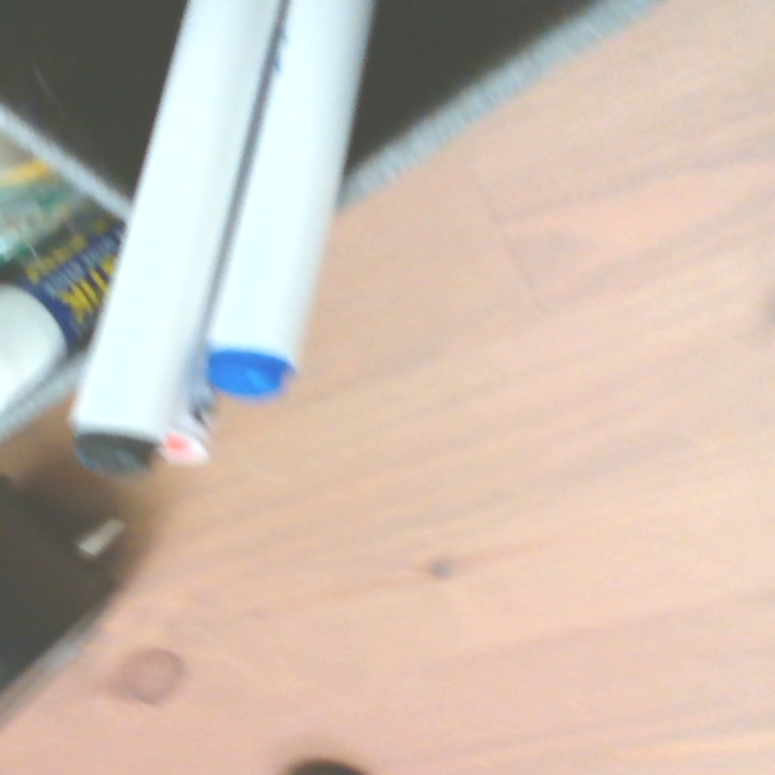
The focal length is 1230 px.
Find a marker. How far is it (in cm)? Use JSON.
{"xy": [307, 122], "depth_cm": 20.1}
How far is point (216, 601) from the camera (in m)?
0.367
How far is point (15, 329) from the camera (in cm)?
25.8
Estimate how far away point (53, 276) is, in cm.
26.6
